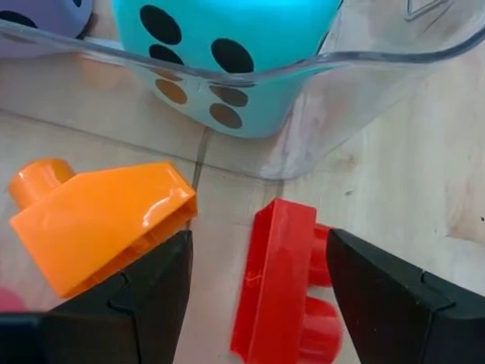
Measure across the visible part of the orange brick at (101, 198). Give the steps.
True span ≈ 5.8 cm
Endpoints: (27, 248), (157, 162)
Apparent span = sqrt((157 - 27)^2 + (248 - 162)^2) = 156 px
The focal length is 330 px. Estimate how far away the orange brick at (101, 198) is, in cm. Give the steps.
Depth = focal length * true span / apparent span = 330 * 5.8 / 156 = 12.3 cm
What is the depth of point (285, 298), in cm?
12.1
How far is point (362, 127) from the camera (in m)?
0.184
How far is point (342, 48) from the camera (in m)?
0.202
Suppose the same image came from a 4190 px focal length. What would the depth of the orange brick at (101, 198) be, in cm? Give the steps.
Depth = focal length * true span / apparent span = 4190 * 5.8 / 156 = 155.8 cm
